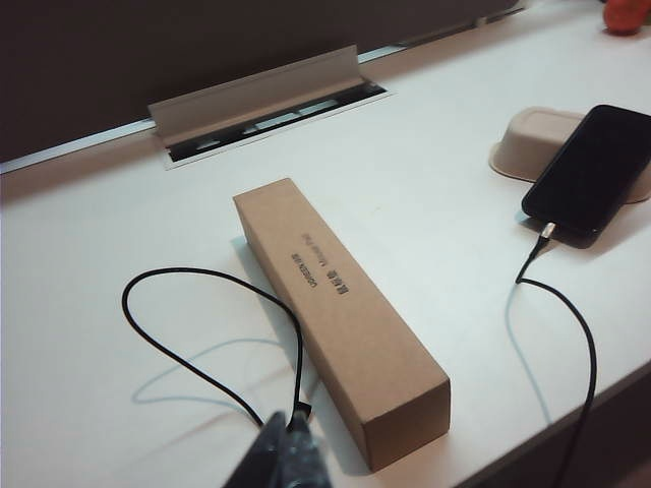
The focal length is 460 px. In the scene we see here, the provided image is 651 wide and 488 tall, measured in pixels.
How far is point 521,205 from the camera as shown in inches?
21.04

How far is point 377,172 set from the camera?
61.9 cm

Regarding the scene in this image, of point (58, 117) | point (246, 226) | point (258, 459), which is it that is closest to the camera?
point (258, 459)

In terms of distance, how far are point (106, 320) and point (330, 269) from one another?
0.24m

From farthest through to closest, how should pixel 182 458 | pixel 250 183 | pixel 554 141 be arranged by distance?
pixel 250 183 > pixel 554 141 > pixel 182 458

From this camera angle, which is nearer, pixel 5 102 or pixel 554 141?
pixel 554 141

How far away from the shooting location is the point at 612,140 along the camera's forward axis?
49.7 cm

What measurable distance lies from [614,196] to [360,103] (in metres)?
0.44

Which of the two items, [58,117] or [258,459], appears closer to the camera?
[258,459]

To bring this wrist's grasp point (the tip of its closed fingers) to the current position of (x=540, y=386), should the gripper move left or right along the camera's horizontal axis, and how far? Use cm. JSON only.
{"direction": "right", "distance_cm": 17.1}

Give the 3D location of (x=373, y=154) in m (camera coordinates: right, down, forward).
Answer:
(0.056, -0.130, 0.656)

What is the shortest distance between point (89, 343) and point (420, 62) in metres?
0.74

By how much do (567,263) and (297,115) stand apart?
1.610ft

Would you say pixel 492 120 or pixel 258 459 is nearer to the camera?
pixel 258 459

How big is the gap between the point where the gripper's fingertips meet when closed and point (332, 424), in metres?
0.28

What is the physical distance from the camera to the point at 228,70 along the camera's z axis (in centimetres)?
78.7

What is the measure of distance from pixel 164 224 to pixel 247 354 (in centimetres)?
24.7

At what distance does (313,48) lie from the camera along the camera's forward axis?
0.83 m

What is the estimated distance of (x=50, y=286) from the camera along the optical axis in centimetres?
51.5

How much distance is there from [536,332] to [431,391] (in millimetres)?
152

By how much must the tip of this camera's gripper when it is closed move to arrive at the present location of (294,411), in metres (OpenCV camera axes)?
(-0.022, 0.094, 0.271)

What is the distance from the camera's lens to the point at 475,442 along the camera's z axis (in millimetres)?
337

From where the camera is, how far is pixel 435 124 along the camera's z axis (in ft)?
2.29

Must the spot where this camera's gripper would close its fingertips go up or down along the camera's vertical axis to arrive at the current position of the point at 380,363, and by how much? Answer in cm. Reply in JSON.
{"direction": "down", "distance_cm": 4.3}

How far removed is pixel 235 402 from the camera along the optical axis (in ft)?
1.26

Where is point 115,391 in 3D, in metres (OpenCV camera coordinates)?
(-0.190, 0.127, 0.403)

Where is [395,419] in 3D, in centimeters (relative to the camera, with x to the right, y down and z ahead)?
(3.9, 11.3, 30.0)
